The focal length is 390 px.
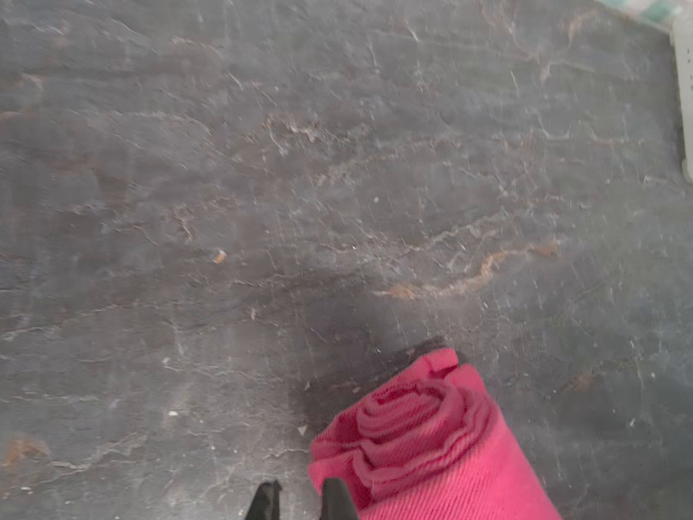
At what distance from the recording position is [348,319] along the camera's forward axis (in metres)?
0.26

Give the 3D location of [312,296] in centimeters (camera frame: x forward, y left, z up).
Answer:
(25.8, 2.4, -2.3)

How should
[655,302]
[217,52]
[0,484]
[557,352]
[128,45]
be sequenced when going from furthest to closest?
[655,302]
[557,352]
[217,52]
[128,45]
[0,484]

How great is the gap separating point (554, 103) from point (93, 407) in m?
0.43

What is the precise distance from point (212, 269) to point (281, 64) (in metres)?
0.15

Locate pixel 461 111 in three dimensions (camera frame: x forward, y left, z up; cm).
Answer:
(35.0, -9.3, 11.4)

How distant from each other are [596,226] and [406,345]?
0.713ft

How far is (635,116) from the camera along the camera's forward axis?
1.431ft

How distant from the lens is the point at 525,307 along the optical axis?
1.060ft

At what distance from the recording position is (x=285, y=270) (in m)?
0.26

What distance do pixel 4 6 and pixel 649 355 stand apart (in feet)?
1.74

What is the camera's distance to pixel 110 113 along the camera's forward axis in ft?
0.78

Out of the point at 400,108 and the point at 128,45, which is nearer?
the point at 128,45

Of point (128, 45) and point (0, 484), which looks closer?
point (0, 484)

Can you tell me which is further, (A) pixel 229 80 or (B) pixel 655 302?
(B) pixel 655 302

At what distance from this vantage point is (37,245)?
202mm

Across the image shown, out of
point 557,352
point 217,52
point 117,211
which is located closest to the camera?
point 117,211

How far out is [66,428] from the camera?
18.6cm

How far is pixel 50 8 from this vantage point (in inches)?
9.41

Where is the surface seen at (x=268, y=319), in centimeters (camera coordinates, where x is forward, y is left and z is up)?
(24.3, 5.0, -3.6)

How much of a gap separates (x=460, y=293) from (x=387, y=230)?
0.07 metres

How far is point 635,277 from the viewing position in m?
0.38

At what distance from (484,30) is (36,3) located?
1.161 feet
